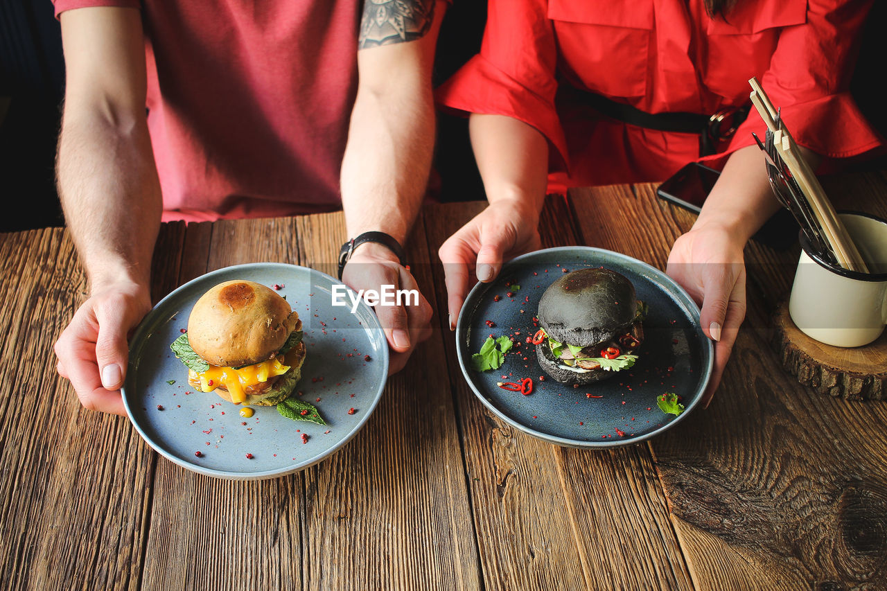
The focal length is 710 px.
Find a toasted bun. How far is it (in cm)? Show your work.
Position in the image: (240, 324)
Edge pixels: (188, 332), (297, 314)
Size in the image = √((297 − 188)² + (332 − 314)²) = 110 px
Actual size ≈ 8.9 cm
Depth = focal length × actual size / size in the image = 710 × 8.9 / 110 = 57.4 cm
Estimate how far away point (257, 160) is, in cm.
97.6
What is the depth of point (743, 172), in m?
0.74
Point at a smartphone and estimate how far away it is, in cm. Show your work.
Position in the image: (700, 187)
Edge pixels: (669, 179), (795, 239)
Size in the image = √((795 − 669)² + (239 − 179)²) = 140 px
Actual size ≈ 15.4 cm
Depth = focal length × actual size / size in the image = 710 × 15.4 / 140 = 78.1 cm
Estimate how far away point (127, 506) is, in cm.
55.8
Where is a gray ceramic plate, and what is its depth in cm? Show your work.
Position in the image: (266, 425)
Edge pixels: (127, 411), (386, 353)
Size in the image = √((386 − 127)² + (411 − 353)²) = 265 px
Actual size ≈ 22.1 cm
Depth = focal length × actual size / size in the image = 710 × 22.1 / 265 = 59.2 cm
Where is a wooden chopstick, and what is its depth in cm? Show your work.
Position in the image: (809, 183)
Edge pixels: (748, 81), (858, 271)
Size in the image = √((858 − 748)² + (271 − 81)²) = 220 px
Actual size ≈ 17.5 cm
Depth = focal length × actual size / size in the image = 710 × 17.5 / 220 = 56.5 cm
